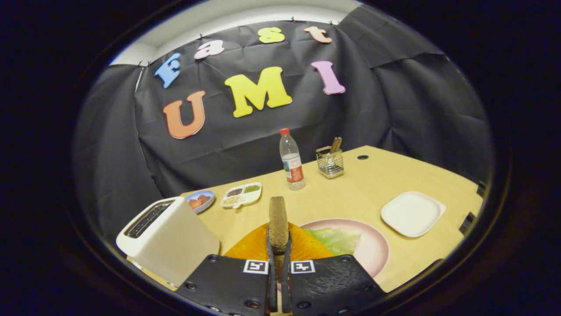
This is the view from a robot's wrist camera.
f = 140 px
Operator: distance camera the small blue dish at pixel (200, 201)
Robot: 48.0 cm
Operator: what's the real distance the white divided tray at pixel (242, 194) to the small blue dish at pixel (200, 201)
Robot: 18.9 cm
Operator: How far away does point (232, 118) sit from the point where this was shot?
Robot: 75.4 cm
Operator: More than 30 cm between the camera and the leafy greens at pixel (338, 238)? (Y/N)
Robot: N
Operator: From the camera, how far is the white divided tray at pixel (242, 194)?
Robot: 51.2 cm
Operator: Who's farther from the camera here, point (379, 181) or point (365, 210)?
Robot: Point (379, 181)
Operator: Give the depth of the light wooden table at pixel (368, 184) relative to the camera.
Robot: 38.5 cm
